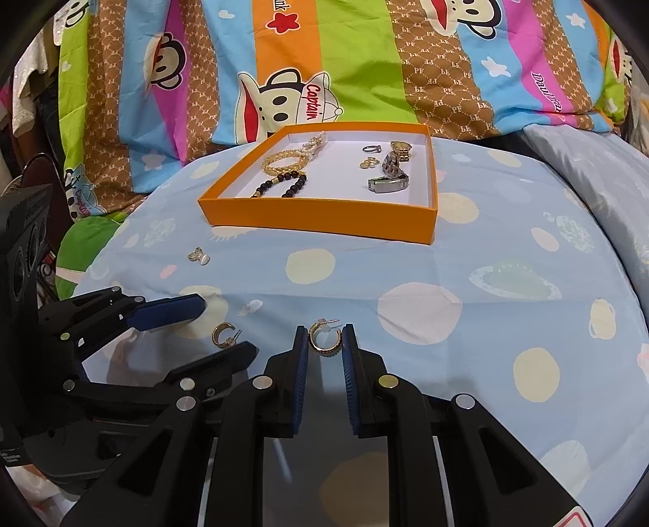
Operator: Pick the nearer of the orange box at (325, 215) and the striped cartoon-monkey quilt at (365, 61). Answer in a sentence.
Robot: In this photo, of the orange box at (325, 215) and the striped cartoon-monkey quilt at (365, 61), the one closer to the camera is the orange box.
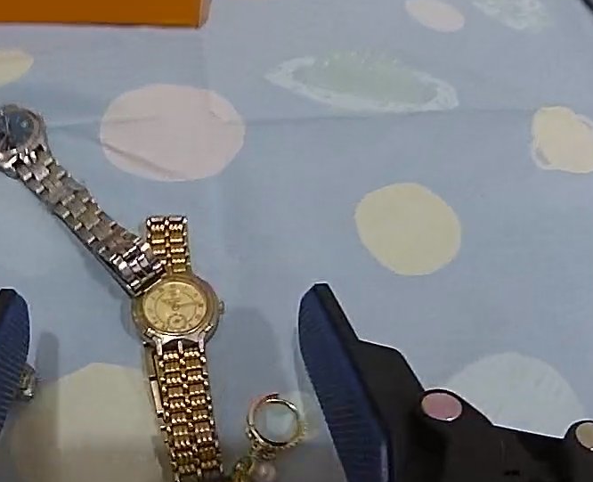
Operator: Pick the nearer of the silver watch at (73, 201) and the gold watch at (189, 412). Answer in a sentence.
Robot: In this photo, of the silver watch at (73, 201) and the gold watch at (189, 412), the one closer to the camera is the gold watch.
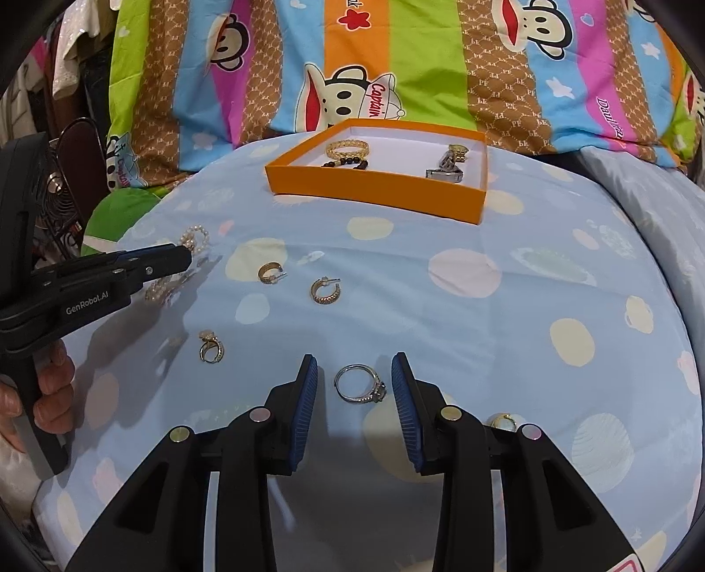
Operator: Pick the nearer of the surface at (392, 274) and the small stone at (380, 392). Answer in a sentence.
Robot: In this photo, of the surface at (392, 274) and the small stone at (380, 392), the one closer to the camera is the small stone at (380, 392).
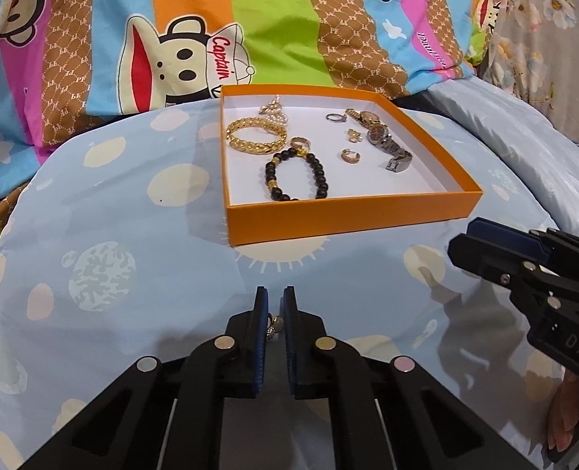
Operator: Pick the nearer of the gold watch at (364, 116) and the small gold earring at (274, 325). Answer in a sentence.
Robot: In this photo, of the gold watch at (364, 116) and the small gold earring at (274, 325), the one closer to the camera is the small gold earring.
